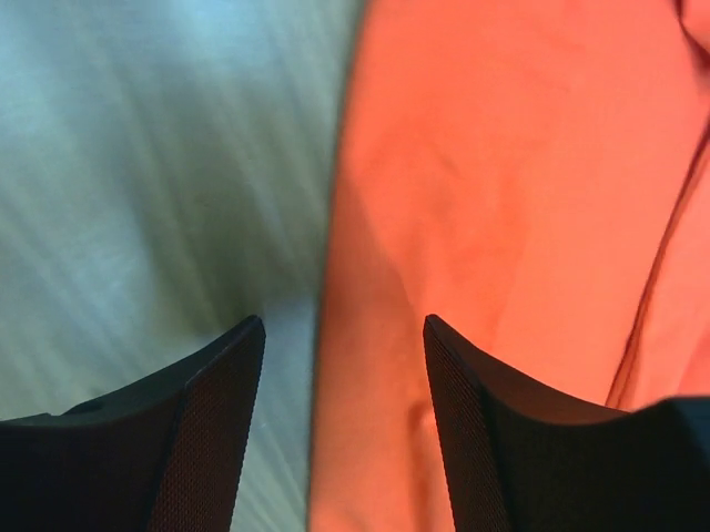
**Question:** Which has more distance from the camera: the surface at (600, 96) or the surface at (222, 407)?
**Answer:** The surface at (600, 96)

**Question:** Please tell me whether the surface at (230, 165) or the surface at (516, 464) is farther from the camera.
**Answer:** The surface at (230, 165)

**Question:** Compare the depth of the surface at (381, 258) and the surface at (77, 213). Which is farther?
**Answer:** The surface at (381, 258)

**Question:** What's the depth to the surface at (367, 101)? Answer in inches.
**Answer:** 5.4 inches

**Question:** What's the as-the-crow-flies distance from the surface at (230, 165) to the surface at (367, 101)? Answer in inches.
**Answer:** 1.8 inches

